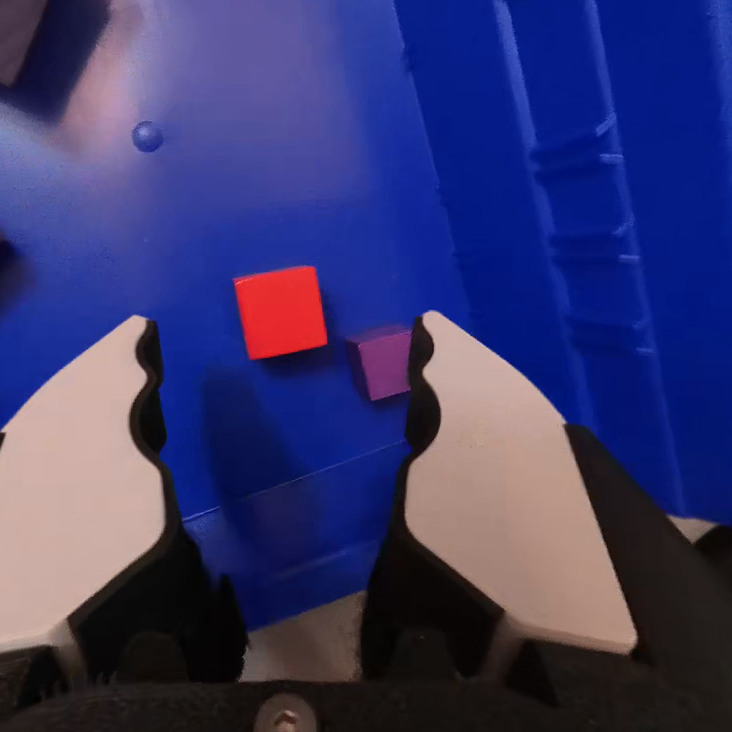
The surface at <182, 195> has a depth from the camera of seventeen centimetres.
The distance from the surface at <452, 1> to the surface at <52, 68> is twelve centimetres.
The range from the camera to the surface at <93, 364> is ten centimetres.
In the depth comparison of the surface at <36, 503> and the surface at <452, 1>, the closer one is the surface at <36, 503>.
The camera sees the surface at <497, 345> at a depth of twenty centimetres.
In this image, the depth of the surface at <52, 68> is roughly fifteen centimetres.
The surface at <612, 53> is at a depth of twelve centimetres.
